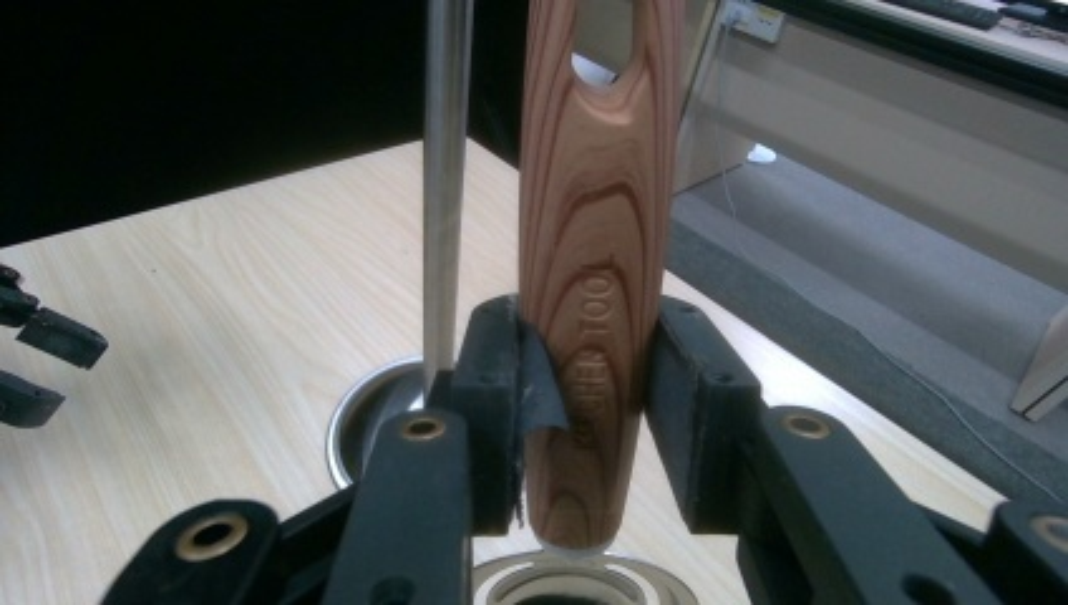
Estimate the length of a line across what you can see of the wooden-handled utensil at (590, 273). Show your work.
Physical size ≈ 2.3 cm
Endpoints: (521, 272), (662, 275)
Size in the image = √((662 - 521)² + (275 - 272)²) = 141 px
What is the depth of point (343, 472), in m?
0.36
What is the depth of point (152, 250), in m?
0.49
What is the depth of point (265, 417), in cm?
38.2
